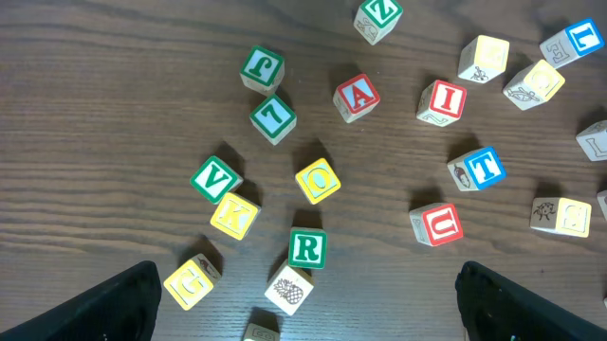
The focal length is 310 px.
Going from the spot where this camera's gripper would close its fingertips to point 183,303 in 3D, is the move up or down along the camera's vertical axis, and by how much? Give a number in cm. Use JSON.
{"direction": "down", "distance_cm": 7.2}

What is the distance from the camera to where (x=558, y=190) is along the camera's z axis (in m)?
0.300

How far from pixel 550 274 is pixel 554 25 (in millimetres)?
253

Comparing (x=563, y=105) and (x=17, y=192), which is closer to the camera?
(x=17, y=192)

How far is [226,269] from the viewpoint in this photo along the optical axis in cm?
27.8

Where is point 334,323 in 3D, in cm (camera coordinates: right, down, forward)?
(2.6, 13.8, 27.8)

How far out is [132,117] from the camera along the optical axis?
0.286m

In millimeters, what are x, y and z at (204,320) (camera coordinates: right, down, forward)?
(-90, 133, 273)

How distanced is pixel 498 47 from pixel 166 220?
34.0 centimetres

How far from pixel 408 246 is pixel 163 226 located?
226mm

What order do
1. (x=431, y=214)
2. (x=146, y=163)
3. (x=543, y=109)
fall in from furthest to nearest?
(x=543, y=109) > (x=146, y=163) > (x=431, y=214)

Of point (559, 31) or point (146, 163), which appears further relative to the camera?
point (559, 31)

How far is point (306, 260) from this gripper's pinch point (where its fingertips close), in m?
0.162

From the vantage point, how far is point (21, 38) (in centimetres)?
28.8

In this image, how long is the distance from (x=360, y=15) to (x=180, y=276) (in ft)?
0.907

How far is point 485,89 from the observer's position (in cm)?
30.6

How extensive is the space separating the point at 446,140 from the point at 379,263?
0.135 meters

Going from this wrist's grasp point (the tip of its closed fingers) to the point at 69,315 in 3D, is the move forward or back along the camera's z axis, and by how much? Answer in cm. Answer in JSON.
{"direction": "back", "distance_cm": 2.9}

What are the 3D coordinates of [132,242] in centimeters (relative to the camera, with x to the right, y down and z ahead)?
(-15.6, 6.4, 27.6)

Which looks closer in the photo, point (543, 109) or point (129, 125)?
point (129, 125)

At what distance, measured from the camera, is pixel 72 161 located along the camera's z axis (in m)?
0.280

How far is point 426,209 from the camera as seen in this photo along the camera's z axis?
26.9 centimetres

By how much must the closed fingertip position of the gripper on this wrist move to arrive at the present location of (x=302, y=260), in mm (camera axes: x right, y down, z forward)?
(-2, 40, 157)

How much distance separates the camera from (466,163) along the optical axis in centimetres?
26.7

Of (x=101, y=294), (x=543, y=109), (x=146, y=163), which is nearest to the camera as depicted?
(x=101, y=294)

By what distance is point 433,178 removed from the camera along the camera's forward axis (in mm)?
295

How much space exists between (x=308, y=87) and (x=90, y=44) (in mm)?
212
